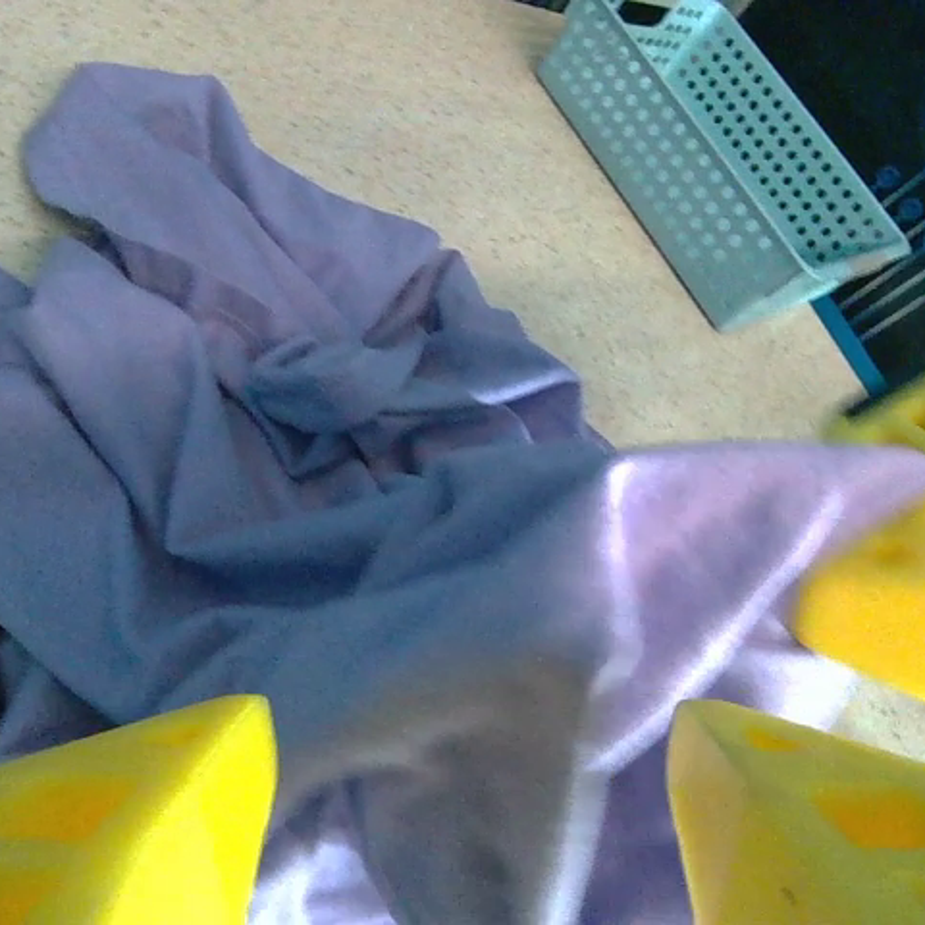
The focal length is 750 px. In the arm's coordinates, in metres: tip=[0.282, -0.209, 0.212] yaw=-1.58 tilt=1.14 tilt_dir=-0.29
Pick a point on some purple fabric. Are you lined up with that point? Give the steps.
Purple fabric: pixel (253, 453)
Spot straight below the gripper: (155, 867)
Error right in the picture ≈ -0.003 m
Error up in the picture ≈ 0.131 m
Picture right, in the arm's axes = (cos(yaw), sin(yaw)) = (cos(-1.58), sin(-1.58)) = (-0.009, -1.000)
Picture up, in the arm's axes = (-sin(yaw), cos(yaw)) = (1.000, -0.009)
Move = error right × picture right + error up × picture up = -0.003 × (-0.009, -1.000) + 0.131 × (1.000, -0.009) = (0.131, 0.002) m
New position = tip + move = (0.282, -0.209) + (0.131, 0.002) = (0.413, -0.207) m
Length of the move = √(0.131² + 0.002²) = 0.131 m
Lined up (within 0.02 m)? 0.131 ≥ 0.02, so no
